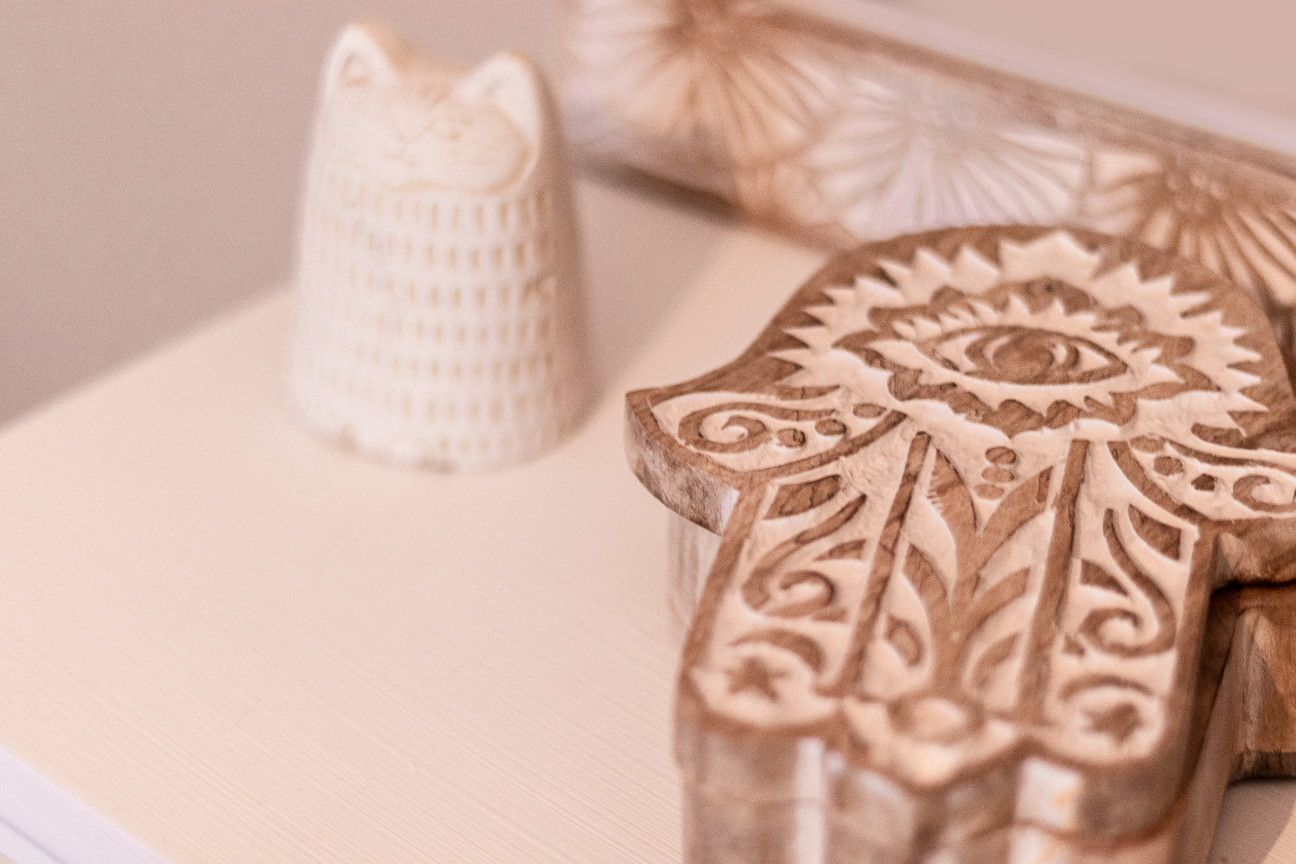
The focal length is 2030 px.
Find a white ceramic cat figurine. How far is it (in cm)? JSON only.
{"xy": [437, 261], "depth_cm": 37.5}
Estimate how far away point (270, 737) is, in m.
0.342
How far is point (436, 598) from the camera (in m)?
0.370
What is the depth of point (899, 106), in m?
0.422
